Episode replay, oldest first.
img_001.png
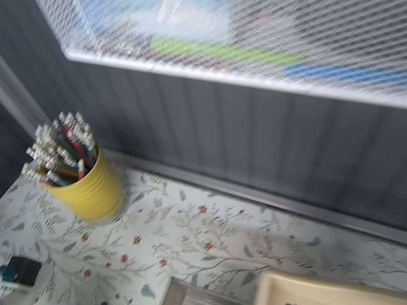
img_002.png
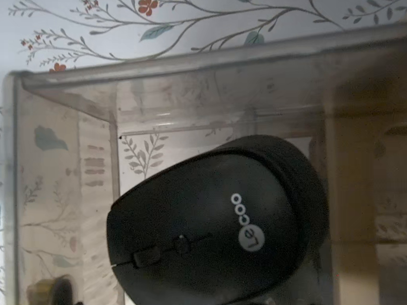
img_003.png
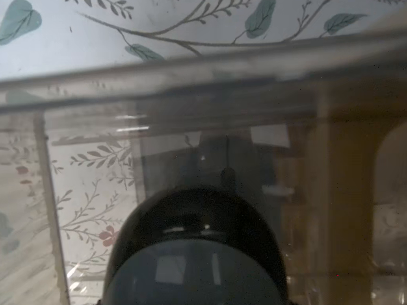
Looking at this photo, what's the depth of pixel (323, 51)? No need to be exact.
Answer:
18 centimeters.
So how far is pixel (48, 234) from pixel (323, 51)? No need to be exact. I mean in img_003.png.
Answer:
21 centimeters.
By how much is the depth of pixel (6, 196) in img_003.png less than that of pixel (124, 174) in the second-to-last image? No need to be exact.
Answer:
5 centimeters.
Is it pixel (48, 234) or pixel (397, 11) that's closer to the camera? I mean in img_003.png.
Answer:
Pixel (48, 234).
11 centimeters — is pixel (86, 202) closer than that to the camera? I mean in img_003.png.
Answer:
No.
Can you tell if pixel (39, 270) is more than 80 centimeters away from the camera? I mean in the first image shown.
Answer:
No.
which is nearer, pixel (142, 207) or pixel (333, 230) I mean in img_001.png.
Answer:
Pixel (333, 230).
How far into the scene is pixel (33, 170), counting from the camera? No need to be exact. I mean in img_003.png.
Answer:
16 centimeters.
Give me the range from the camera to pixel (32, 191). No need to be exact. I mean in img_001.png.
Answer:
64 centimeters.
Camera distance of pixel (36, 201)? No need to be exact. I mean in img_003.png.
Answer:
16 centimeters.
